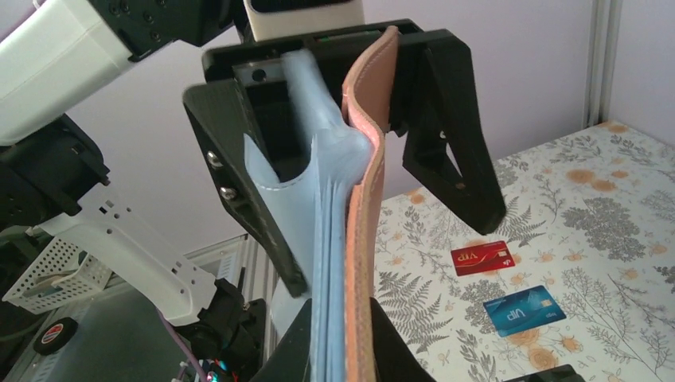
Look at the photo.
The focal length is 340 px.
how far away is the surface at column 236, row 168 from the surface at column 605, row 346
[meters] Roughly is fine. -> roughly 0.47 m
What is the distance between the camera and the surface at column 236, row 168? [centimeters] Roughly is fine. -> roughly 11 cm
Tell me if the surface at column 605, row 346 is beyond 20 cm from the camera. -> yes
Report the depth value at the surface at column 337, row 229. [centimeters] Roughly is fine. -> roughly 8 cm
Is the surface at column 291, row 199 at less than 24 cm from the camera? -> yes
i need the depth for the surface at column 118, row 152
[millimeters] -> roughly 654 mm
